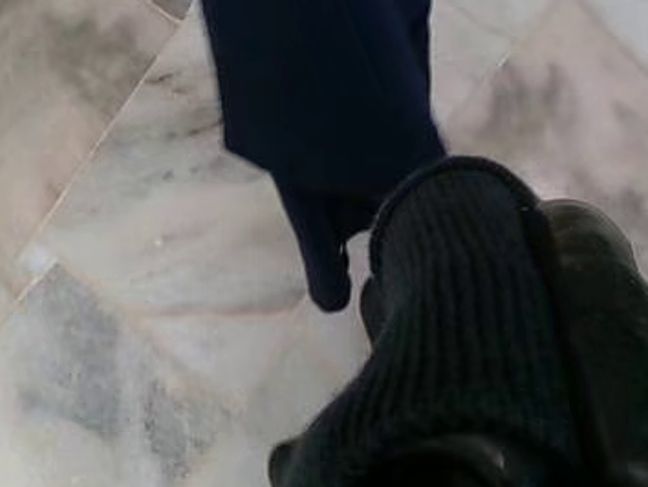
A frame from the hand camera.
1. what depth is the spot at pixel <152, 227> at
80.3 cm
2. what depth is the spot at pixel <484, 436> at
8.2 cm
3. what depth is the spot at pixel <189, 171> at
81.8 cm
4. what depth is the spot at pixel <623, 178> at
71.9 cm
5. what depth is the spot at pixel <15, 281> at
81.6 cm
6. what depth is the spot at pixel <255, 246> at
77.0 cm
